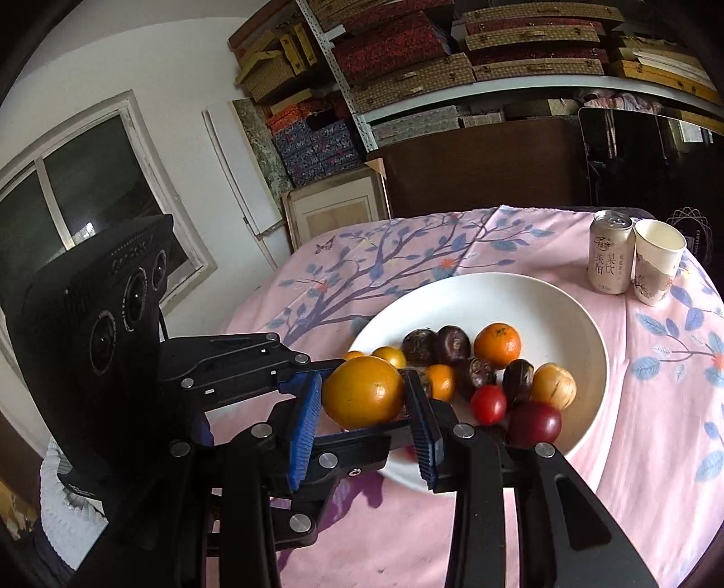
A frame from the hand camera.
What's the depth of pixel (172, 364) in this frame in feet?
0.4
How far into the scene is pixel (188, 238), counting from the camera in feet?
4.0
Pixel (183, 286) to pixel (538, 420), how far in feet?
4.9
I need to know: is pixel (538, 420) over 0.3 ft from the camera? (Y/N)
Y
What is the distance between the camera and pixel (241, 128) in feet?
4.0
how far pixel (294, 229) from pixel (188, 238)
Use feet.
2.0
